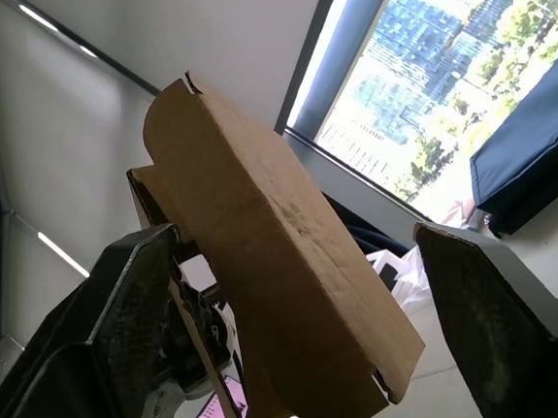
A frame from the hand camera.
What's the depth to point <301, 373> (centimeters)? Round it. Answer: I'd say 9 cm.
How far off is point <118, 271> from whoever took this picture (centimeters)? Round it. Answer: Its depth is about 7 cm.
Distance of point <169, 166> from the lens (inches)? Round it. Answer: I'd say 4 in.
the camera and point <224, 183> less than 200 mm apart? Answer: yes
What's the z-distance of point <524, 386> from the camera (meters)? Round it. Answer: That's 0.06 m.
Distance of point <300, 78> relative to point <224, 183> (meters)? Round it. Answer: Straight line: 0.83 m.
